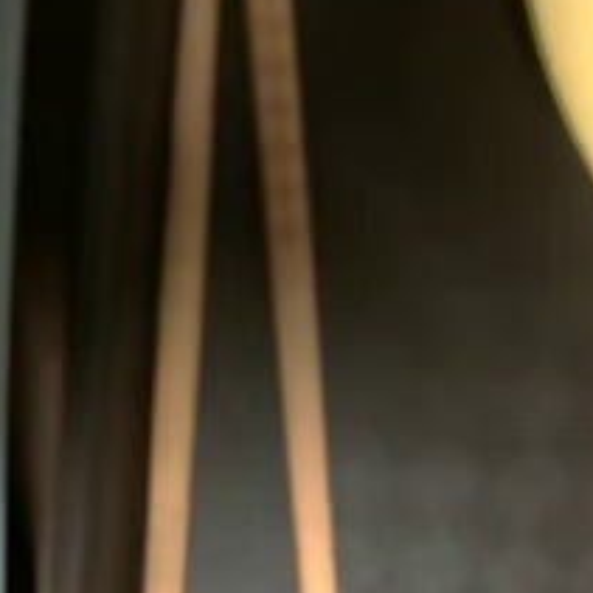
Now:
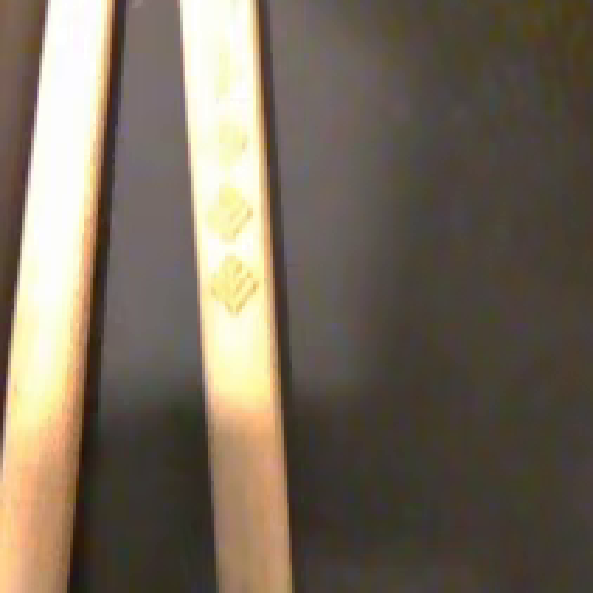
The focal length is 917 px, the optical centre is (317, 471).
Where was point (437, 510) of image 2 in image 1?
[395, 356]
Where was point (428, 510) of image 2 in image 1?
[391, 356]
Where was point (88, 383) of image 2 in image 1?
[199, 287]
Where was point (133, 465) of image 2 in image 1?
[226, 334]
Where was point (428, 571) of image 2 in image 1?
[391, 390]
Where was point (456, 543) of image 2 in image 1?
[406, 374]
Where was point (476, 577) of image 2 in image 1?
[417, 393]
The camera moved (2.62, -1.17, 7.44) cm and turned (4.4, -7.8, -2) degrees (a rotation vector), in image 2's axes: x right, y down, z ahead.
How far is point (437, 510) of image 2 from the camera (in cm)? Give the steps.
In image 1: (395, 356)
Lens distortion: small
Without the rotation = (395, 356) rotated by (-4.4, 7.8, 2) degrees = (525, 430)
Shift in x = 525 - 437 = 88 px
Pixels from centre = 525 - 317 = 208 px
Depth = (focal length × move right - pixels from centre × move ahead) / shift = (917 × 2.62 - 208 × 7.44) / 88 = (2402.54 - 1547.52) / 88 = 855.02 / 88 = 9.7 cm
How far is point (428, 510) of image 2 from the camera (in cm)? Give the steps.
In image 1: (391, 356)
Lens distortion: small
Without the rotation = (391, 356) rotated by (-4.4, 7.8, 2) degrees = (521, 430)
Shift in x = 521 - 428 = 93 px
Pixels from centre = 521 - 317 = 204 px
Depth = (focal length × move right - pixels from centre × move ahead) / shift = (917 × 2.62 - 204 × 7.44) / 93 = (2402.54 - 1517.76) / 93 = 884.78 / 93 = 9.5 cm
